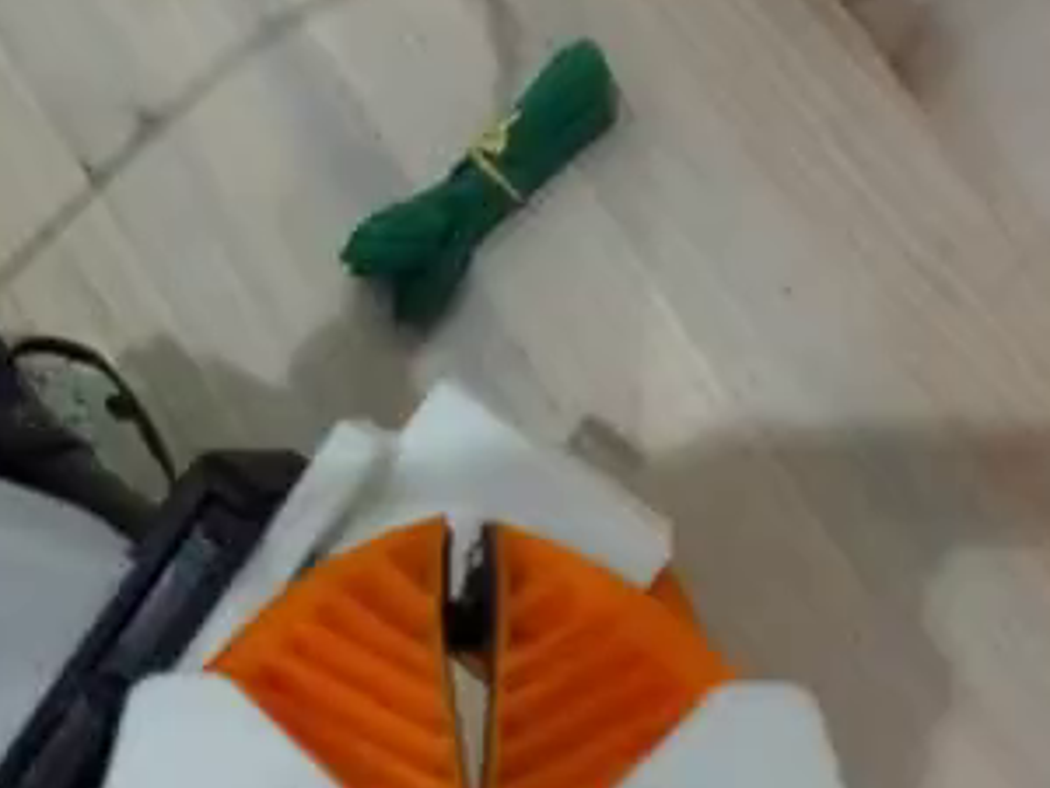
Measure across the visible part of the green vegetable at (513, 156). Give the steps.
Actual size ≈ 9.6 cm
Endpoints: (381, 289), (608, 61)
Apparent size = √((608 - 381)² + (289 - 61)²) = 322 px
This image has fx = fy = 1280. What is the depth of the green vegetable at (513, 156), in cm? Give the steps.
Distance = focal length · actual size / apparent size = 1280 · 9.6 / 322 = 38.2 cm
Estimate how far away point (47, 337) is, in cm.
43.8
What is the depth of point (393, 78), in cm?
41.3
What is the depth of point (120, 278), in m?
0.436
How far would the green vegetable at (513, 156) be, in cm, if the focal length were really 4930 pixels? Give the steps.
Distance = focal length · actual size / apparent size = 4930 · 9.6 / 322 = 147.0 cm
